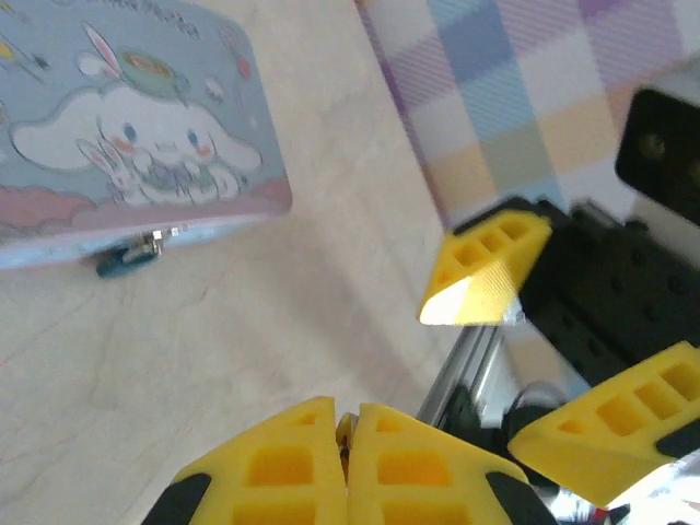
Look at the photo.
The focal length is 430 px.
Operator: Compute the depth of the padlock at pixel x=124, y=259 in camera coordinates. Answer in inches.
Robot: 9.0 inches
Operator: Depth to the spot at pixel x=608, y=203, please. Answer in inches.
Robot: 24.3 inches
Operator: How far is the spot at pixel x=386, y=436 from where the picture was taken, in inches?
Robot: 2.9 inches
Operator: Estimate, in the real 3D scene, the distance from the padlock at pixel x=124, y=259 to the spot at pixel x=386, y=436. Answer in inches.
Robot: 7.9 inches
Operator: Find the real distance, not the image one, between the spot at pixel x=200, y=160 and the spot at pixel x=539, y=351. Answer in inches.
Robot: 27.5 inches
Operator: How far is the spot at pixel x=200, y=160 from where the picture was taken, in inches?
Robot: 8.9 inches
